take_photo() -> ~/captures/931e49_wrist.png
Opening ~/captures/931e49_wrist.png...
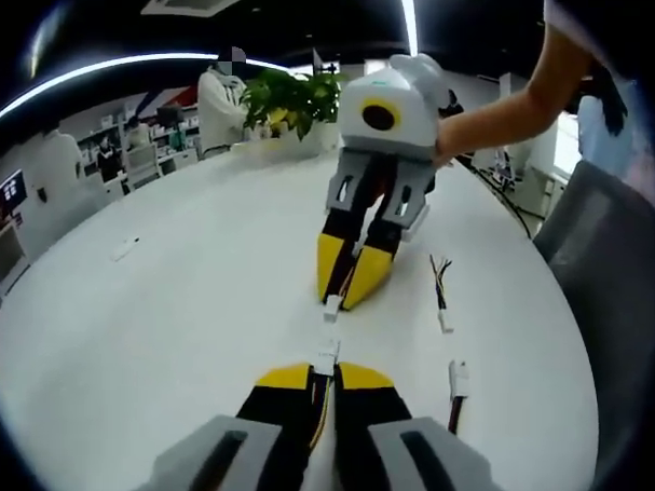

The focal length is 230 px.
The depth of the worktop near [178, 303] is 16.3 cm.
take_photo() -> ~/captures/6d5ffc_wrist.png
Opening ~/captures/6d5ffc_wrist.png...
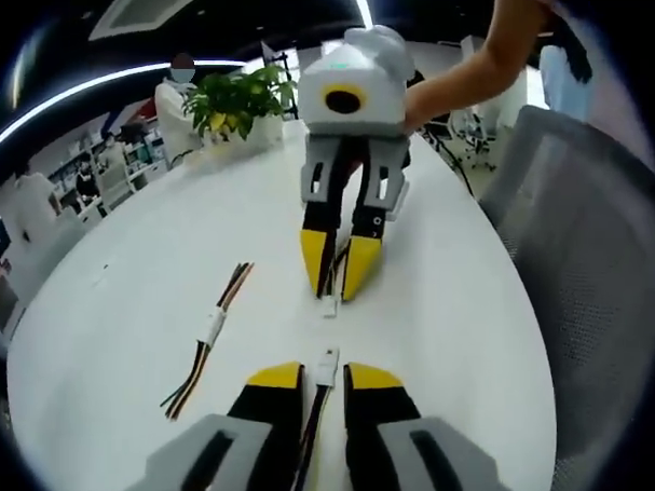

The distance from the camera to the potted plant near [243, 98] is 53.9 cm.
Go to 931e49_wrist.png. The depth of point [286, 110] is 55.3 cm.
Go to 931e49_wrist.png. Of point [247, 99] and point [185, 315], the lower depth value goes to point [185, 315].
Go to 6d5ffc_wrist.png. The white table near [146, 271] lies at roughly 23.3 cm from the camera.
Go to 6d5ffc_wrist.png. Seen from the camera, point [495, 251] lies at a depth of 18.7 cm.
